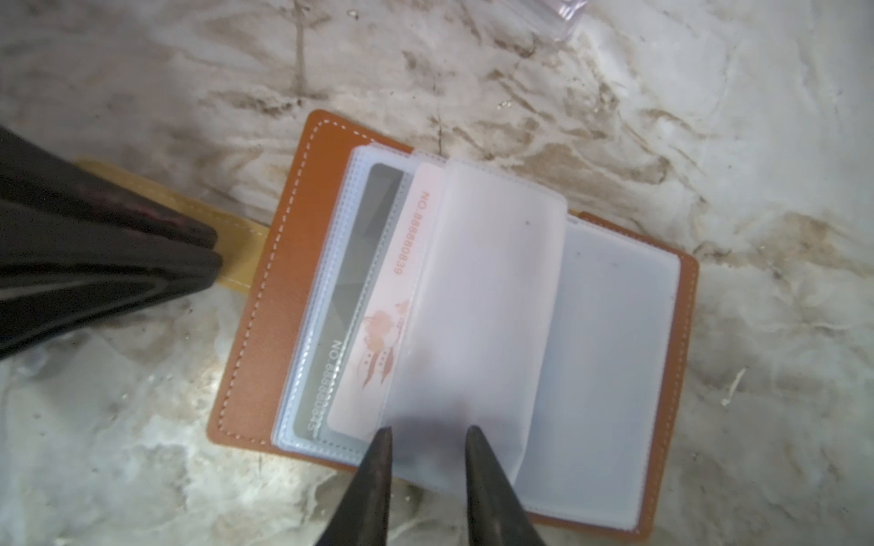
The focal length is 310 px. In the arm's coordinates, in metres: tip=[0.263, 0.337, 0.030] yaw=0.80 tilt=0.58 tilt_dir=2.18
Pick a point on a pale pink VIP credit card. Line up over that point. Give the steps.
Pale pink VIP credit card: pixel (362, 387)
Spot straight below the gripper: (427, 444)
Offset right in the picture: about -0.020 m
Offset up in the picture: about 0.017 m
Picture right, in the arm's axes = (cos(yaw), sin(yaw)) = (cos(0.80), sin(0.80)) = (0.697, 0.717)
Picture up, in the arm's axes = (-sin(yaw), cos(yaw)) = (-0.717, 0.697)
Move = offset right * picture right + offset up * picture up = -0.020 * (0.697, 0.717) + 0.017 * (-0.717, 0.697) = (-0.026, -0.002) m
Target = tip + move = (0.263, 0.337) + (-0.026, -0.002) = (0.237, 0.335) m
Distance to move = sqrt((-0.026)^2 + (-0.002)^2) = 0.026 m
Lined up to begin with (within 0.02 m)? 0.026 >= 0.02, so no
